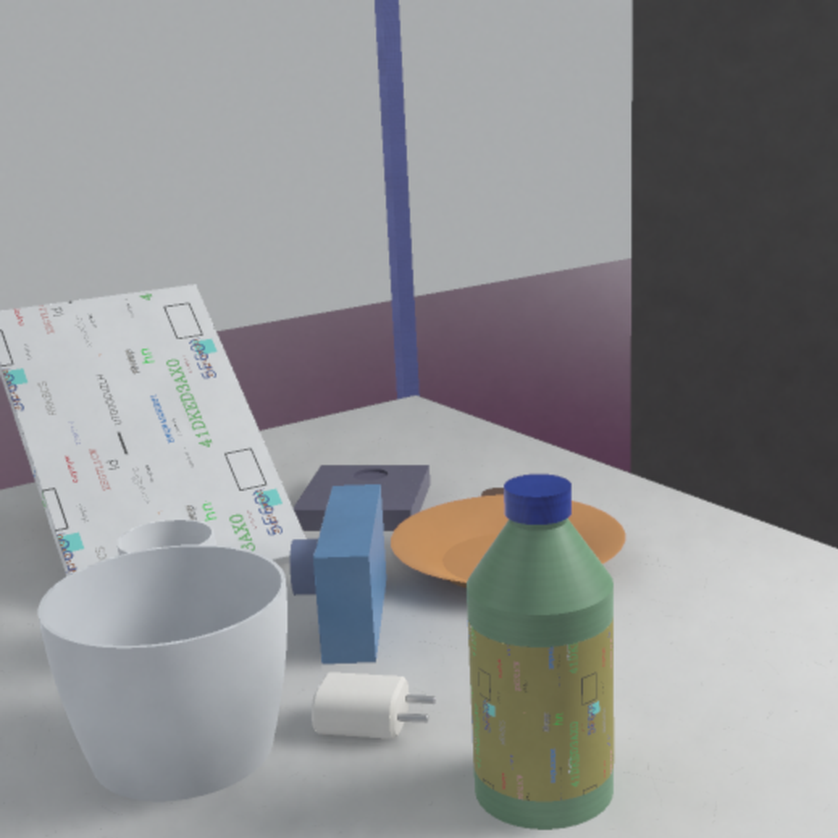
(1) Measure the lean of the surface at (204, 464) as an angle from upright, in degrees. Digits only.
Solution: 50
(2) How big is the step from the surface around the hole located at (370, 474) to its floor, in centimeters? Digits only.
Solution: 0.3
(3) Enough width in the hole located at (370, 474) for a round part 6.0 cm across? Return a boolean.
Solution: false
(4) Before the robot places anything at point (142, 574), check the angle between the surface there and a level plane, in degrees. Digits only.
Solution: 87
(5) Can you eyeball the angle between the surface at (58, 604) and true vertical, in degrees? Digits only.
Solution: 2
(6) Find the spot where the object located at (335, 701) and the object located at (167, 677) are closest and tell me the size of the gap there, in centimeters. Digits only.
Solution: 1.6
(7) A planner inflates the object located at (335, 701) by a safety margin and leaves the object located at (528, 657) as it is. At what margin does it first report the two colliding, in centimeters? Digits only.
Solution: 3.9
